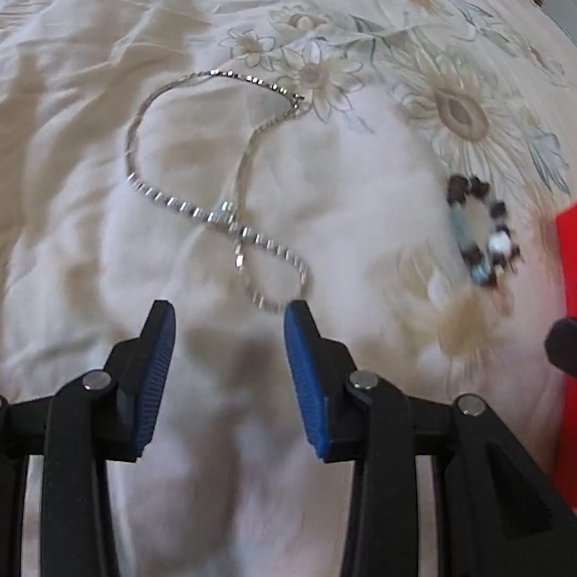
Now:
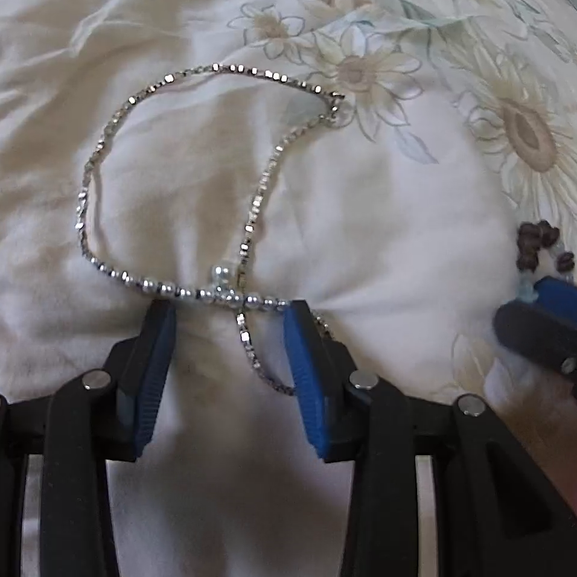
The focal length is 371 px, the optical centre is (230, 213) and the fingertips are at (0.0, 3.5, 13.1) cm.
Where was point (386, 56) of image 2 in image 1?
[335, 62]
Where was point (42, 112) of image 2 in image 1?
[93, 104]
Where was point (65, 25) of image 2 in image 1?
[105, 45]
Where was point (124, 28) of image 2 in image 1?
[147, 48]
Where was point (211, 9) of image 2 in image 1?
[207, 33]
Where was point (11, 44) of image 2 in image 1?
[67, 58]
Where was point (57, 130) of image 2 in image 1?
[103, 117]
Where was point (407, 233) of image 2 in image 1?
[353, 179]
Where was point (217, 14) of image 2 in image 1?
[211, 36]
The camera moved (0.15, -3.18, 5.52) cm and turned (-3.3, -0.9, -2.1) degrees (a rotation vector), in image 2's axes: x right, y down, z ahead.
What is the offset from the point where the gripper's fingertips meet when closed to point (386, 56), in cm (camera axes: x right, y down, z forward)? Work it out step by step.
Match in image 1: (335, 62)
Lens distortion: too large to triangulate
Estimated depth ≈ 15.5 cm
Right of the camera ≈ 7.4 cm
Down from the camera ≈ -7.5 cm
Offset = (right, down, depth) - fingertips = (7.4, -7.5, 15.5) - (0.0, 3.5, 13.1) = (7.4, -11.0, 2.4) cm
Would closing now pinch that exact spot? no
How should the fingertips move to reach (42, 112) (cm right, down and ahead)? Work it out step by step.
Match in image 1: (93, 104)
Lens distortion: too large to triangulate
Estimated depth ≈ 11.3 cm
Right of the camera ≈ -6.5 cm
Down from the camera ≈ -3.5 cm
Offset = (right, down, depth) - fingertips = (-6.5, -3.5, 11.3) - (0.0, 3.5, 13.1) = (-6.5, -7.0, -1.8) cm
Would closing now pinch that exact spot? no
